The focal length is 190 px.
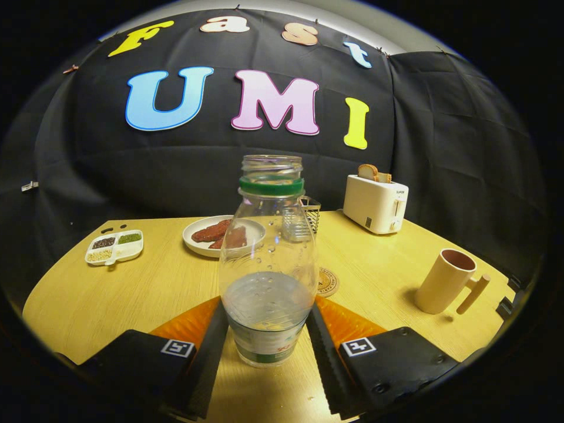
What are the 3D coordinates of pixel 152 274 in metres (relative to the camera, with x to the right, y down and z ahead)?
(-0.243, 0.135, 0.284)

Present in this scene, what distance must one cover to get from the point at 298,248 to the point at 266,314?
0.159 feet

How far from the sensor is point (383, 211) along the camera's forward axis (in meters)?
0.498

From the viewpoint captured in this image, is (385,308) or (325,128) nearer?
(385,308)

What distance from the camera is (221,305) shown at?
0.117 metres

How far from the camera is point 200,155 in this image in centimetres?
57.3

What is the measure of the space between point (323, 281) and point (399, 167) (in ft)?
3.448

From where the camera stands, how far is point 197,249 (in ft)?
1.217

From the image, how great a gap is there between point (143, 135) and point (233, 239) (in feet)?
2.122

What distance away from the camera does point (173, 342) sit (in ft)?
0.196

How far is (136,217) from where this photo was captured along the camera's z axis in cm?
56.1

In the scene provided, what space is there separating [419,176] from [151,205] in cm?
135.3

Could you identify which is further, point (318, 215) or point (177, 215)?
point (177, 215)

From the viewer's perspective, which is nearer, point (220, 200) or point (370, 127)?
point (220, 200)

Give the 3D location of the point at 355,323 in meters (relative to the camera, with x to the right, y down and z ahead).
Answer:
(0.046, 0.076, 0.091)

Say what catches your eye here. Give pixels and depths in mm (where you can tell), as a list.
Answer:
- wooden table (124, 294): 209 mm
- round coaster (328, 282): 298 mm
- beige cup (445, 280)
- small wire rack (310, 212)
- white toaster (375, 202): 519 mm

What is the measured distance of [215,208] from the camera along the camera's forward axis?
65.3cm

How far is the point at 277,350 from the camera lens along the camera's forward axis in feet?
0.349
